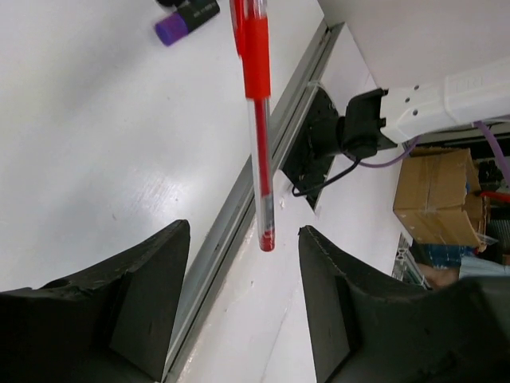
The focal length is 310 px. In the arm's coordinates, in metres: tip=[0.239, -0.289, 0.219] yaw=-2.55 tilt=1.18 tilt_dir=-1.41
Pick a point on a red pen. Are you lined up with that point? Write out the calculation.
Red pen: pixel (249, 12)
Spot straight below the gripper: (93, 228)
Gap right in the picture ≈ -0.035 m (measured parallel to the ground, though from here the point appears right of the landing spot)
Gap up in the picture ≈ 0.072 m
Picture right, in the arm's axes = (cos(yaw), sin(yaw)) = (cos(-2.55), sin(-2.55)) = (-0.830, -0.558)
Picture up, in the arm's axes = (-sin(yaw), cos(yaw)) = (0.558, -0.830)
Move = gap right · picture right + gap up · picture up = -0.035 · (-0.830, -0.558) + 0.072 · (0.558, -0.830) = (0.069, -0.040) m
New position = tip + move = (0.239, -0.289) + (0.069, -0.040) = (0.308, -0.329) m
Distance to move = √(0.069² + (-0.040)²) = 0.080 m
Lined up (within 0.02 m)? 0.080 ≥ 0.02, so no
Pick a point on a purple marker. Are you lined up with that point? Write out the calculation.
Purple marker: pixel (197, 12)
Spot straight below the gripper: (93, 228)
Gap right in the picture ≈ 0.094 m
Gap up in the picture ≈ 0.258 m
Picture right, in the arm's axes = (cos(yaw), sin(yaw)) = (cos(-2.55), sin(-2.55)) = (-0.830, -0.558)
Picture up, in the arm's axes = (-sin(yaw), cos(yaw)) = (0.558, -0.830)
Move = gap right · picture right + gap up · picture up = 0.094 · (-0.830, -0.558) + 0.258 · (0.558, -0.830) = (0.066, -0.267) m
New position = tip + move = (0.239, -0.289) + (0.066, -0.267) = (0.305, -0.556) m
Distance to move = √(0.066² + (-0.267)²) = 0.275 m
Lined up (within 0.02 m)? 0.275 ≥ 0.02, so no
